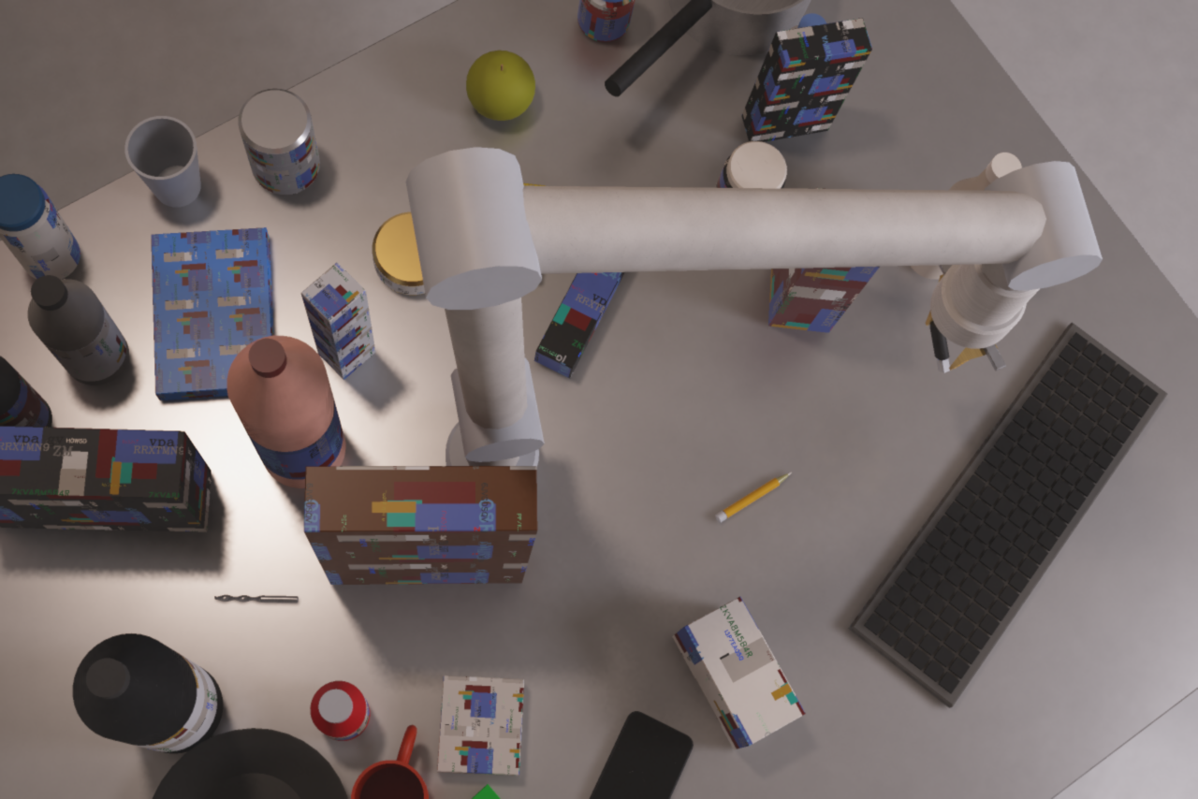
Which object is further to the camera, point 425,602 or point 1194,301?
point 1194,301

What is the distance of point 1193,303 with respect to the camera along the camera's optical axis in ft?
8.49

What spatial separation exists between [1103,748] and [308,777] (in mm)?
807

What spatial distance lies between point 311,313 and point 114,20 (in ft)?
4.56

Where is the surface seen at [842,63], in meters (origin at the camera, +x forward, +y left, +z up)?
(1.516, -0.252, 0.348)

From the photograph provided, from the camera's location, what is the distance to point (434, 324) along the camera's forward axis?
1.57 metres

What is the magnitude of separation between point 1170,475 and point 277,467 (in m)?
0.95

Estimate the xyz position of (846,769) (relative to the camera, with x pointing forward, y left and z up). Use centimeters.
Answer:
(148.1, -25.0, -37.4)

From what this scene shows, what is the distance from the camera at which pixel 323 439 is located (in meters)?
1.38

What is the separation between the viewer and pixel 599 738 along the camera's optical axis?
57.69 inches

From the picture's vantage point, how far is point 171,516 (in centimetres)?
141.1

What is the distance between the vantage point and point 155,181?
1.49m

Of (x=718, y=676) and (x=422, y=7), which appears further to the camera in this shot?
(x=422, y=7)

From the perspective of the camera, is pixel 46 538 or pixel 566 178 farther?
pixel 566 178

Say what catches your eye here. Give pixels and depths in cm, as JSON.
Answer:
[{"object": "box", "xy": [737, 674], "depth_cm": 141.8}]

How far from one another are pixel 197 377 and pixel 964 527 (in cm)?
81.4

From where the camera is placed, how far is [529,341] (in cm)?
157.4

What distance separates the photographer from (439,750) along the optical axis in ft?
4.66
